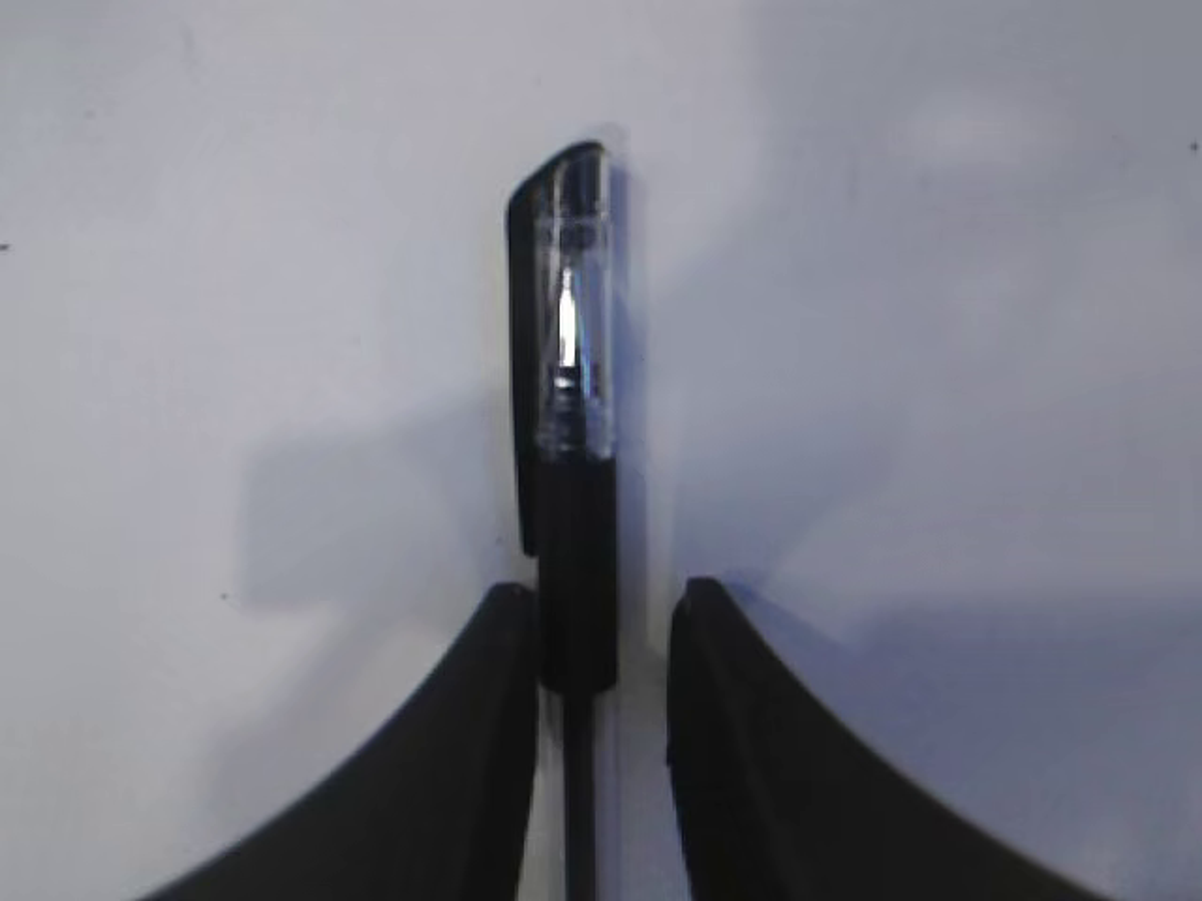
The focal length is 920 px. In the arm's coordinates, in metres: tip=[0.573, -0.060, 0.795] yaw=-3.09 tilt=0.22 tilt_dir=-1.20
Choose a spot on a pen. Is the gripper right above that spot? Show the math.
Pen: pixel (571, 432)
Spot straight below the gripper: (595, 607)
Gap right in the image ≈ -0.003 m
Gap up in the image ≈ 0.024 m
Image right, in the arm's axes = (cos(yaw), sin(yaw)) = (cos(-3.09), sin(-3.09)) = (-0.999, -0.052)
Image up, in the arm's axes = (-sin(yaw), cos(yaw)) = (0.052, -0.999)
Move = gap right × image right + gap up × image up = -0.003 × (-0.999, -0.052) + 0.024 × (0.052, -0.999) = (0.004, -0.024) m
Target = tip + move = (0.573, -0.060) + (0.004, -0.024) = (0.577, -0.084) m
Length of the move = √(0.004² + (-0.024)²) = 0.024 m
Lined up (within 0.02 m)? 0.024 ≥ 0.02, so no
